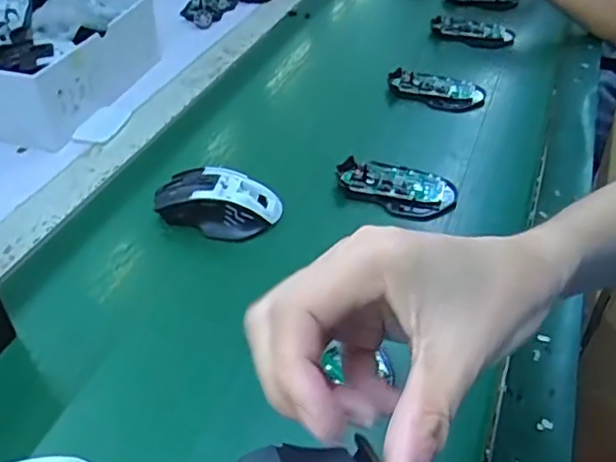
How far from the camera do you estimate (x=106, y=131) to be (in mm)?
679

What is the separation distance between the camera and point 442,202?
58.0cm

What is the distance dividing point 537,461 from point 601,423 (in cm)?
21.4

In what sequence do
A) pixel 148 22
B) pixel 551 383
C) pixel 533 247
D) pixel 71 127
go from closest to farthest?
pixel 533 247, pixel 551 383, pixel 71 127, pixel 148 22

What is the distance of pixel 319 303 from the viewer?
0.644 ft

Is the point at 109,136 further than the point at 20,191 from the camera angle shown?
Yes

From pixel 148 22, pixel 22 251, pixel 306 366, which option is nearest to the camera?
pixel 306 366

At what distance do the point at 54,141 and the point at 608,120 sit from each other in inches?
34.03

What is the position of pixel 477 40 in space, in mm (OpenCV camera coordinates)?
(231, -258, 836)

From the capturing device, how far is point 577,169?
63.8 centimetres

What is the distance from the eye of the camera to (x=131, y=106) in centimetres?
71.8

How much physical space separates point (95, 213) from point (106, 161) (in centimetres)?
39.7

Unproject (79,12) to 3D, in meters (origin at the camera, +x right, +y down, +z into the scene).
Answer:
(-0.273, -0.262, 0.736)

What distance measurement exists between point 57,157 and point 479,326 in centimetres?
56.0

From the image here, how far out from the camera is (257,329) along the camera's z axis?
0.680 feet

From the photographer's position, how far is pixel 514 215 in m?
0.580

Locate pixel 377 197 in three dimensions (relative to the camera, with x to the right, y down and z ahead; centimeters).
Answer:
(6.6, -3.2, 58.3)

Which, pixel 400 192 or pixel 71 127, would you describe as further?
pixel 71 127

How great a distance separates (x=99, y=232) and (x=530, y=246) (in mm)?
896

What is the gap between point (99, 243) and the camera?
40.57 inches

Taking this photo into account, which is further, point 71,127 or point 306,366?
point 71,127

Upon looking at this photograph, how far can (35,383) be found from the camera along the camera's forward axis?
465 mm

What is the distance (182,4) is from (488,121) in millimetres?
542
